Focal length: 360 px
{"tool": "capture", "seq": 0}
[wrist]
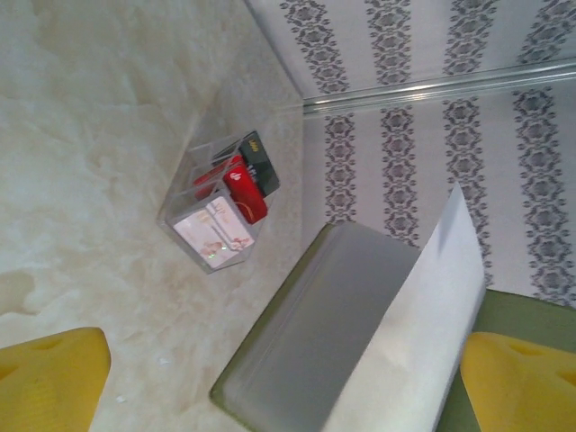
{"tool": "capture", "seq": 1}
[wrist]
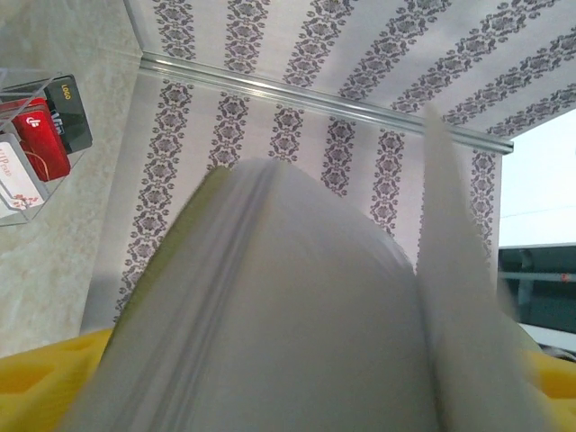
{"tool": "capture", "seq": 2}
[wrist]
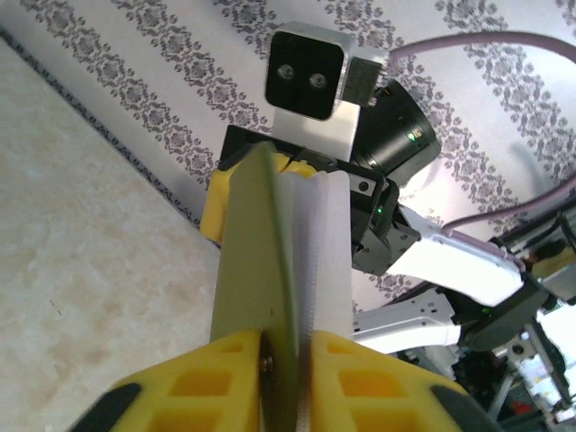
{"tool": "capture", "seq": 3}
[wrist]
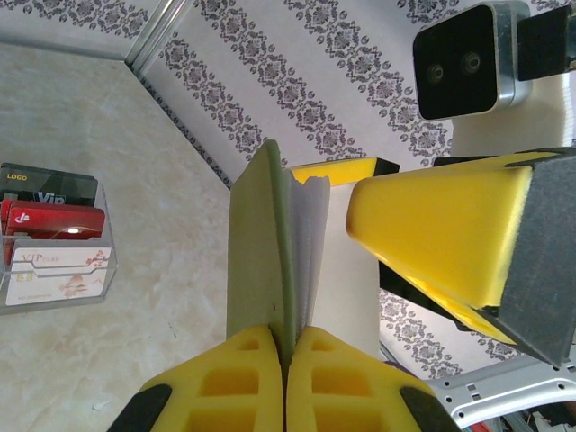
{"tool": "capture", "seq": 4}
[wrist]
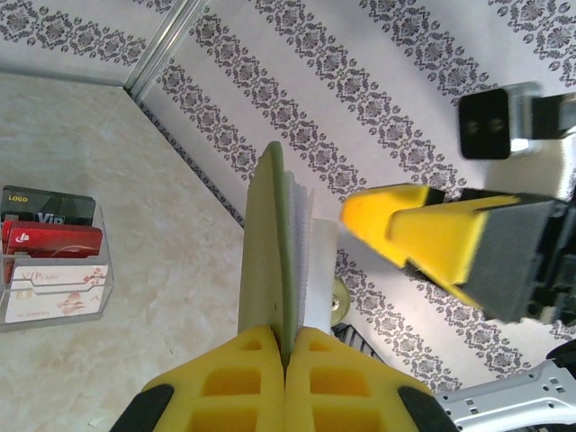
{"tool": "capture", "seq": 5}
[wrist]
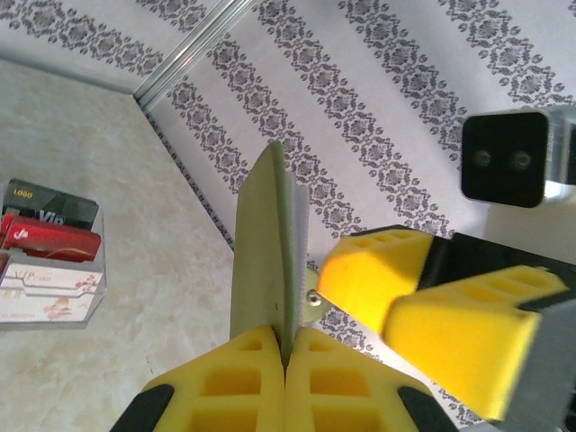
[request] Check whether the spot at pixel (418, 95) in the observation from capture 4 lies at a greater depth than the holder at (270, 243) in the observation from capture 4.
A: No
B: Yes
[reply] B
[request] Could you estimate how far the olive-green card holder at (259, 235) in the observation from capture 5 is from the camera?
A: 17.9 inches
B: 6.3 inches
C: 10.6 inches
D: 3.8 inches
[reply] D
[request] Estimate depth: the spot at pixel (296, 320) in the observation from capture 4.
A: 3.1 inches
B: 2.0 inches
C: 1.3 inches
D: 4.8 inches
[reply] A
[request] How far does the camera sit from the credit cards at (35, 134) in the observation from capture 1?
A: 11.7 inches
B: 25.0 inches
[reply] A
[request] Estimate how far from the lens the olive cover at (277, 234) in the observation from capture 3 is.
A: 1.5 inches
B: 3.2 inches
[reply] B
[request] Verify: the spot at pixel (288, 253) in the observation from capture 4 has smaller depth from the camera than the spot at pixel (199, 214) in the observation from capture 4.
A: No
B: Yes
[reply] B
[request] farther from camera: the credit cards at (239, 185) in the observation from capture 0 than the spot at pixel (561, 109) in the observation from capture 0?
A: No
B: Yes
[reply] A
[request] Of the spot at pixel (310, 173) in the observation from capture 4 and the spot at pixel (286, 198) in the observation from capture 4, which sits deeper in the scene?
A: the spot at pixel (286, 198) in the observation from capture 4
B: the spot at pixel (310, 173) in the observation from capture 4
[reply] B
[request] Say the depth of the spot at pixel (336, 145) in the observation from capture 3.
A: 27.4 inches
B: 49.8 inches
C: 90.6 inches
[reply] A
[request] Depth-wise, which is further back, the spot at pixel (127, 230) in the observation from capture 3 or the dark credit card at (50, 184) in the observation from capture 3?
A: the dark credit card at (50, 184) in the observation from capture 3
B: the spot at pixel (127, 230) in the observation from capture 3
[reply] B
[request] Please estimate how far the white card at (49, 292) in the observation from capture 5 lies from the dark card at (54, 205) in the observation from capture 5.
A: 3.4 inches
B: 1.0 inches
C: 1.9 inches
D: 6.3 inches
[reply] A
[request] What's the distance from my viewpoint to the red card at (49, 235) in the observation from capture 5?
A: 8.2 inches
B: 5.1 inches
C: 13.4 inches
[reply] C
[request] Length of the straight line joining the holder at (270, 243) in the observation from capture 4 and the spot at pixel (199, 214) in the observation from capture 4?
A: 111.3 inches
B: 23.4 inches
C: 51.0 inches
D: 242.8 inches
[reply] B
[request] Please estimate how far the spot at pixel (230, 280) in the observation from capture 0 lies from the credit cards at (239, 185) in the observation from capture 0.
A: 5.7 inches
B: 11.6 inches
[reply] A
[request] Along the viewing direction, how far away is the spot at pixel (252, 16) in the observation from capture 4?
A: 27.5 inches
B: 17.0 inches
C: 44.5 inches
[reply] A
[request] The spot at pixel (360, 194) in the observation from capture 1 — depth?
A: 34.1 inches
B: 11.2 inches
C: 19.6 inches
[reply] A
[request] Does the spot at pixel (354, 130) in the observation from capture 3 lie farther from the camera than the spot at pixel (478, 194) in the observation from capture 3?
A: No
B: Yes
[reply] B
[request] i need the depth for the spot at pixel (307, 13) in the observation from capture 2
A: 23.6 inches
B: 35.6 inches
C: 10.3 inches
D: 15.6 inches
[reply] A
